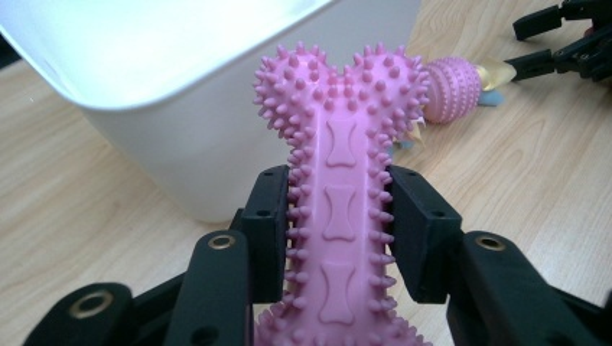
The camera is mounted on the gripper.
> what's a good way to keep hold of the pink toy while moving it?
grip it firmly around the middle
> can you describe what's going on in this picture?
a black two-fingered gripper is holding a pink bone-shaped toy above a light wood-look surface. a white bin sits behind it on the left. over on the right there's another pink item and part of another black mechanism.
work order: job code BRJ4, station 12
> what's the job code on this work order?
BRJ4
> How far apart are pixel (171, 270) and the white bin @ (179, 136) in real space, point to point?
13.7 centimeters
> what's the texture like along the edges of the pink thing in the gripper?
lots of little pointy nubs
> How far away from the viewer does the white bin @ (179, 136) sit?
13.8 centimeters
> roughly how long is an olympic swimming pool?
an olympic pool is 50 metres long.
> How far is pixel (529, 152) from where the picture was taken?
28.2 centimeters
